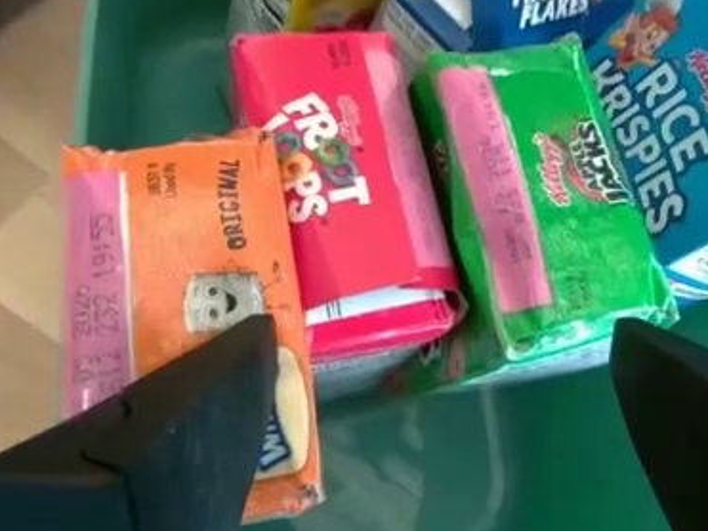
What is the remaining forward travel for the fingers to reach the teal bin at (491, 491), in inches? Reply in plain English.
To be level with the teal bin at (491, 491), the gripper must still advance 4.2 in.
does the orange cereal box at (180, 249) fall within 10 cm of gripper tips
Yes.
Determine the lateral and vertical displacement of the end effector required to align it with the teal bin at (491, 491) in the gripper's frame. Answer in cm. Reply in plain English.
To center the teal bin at (491, 491) on the tool axis, the gripper moves 3.1 cm to the right and 13.1 cm down.
